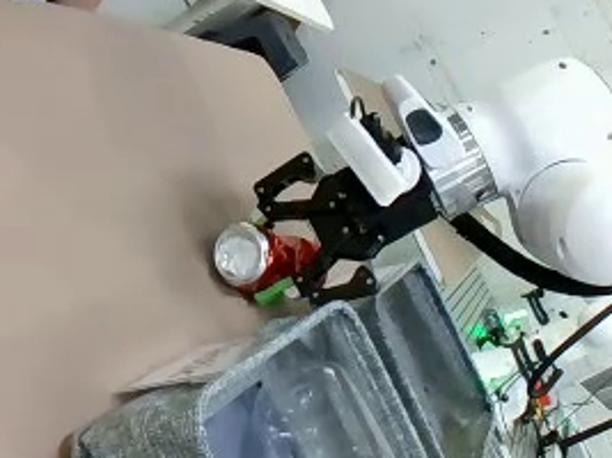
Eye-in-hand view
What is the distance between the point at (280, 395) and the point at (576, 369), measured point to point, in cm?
228.8 centimetres.
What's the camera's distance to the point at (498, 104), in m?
0.650 metres.
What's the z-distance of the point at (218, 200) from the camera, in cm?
75.5 centimetres.
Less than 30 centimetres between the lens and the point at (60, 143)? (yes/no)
No.
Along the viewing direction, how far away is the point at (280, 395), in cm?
64.8 centimetres.
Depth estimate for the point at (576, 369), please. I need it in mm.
2703 millimetres.
